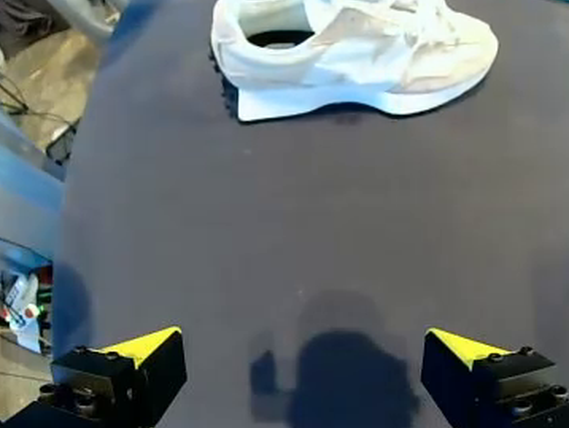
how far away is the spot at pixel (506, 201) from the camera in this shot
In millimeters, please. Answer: ~263 millimeters
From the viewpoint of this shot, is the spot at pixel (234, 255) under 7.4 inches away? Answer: no
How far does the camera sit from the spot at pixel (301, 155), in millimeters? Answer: ~311 millimeters
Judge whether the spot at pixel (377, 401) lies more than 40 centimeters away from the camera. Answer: no
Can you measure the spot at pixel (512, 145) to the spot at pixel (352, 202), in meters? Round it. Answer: ~0.18 meters
